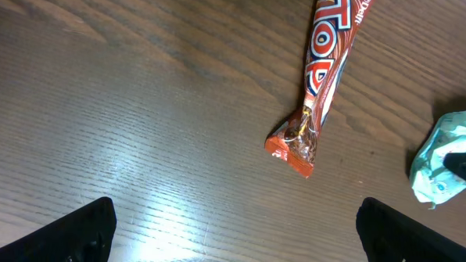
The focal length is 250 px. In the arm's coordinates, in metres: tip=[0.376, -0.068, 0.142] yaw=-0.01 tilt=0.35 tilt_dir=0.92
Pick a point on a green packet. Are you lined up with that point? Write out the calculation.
Green packet: pixel (457, 136)
Going straight down, the gripper lands at: (200, 129)
Error right in the picture ≈ 0.275 m
Error up in the picture ≈ -0.011 m
Picture right, in the arm's axes = (cos(yaw), sin(yaw)) = (cos(-0.01), sin(-0.01)) = (1.000, -0.010)
Picture up, in the arm's axes = (-sin(yaw), cos(yaw)) = (0.010, 1.000)
Move = error right · picture right + error up · picture up = 0.275 · (1.000, -0.010) + (-0.011) · (0.010, 1.000) = (0.275, -0.014) m
Target = tip + move = (0.376, -0.068) + (0.275, -0.014) = (0.651, -0.082) m
Length of the move = √(0.275² + (-0.014)²) = 0.275 m
Lined up (within 0.02 m)? 0.275 ≥ 0.02, so no
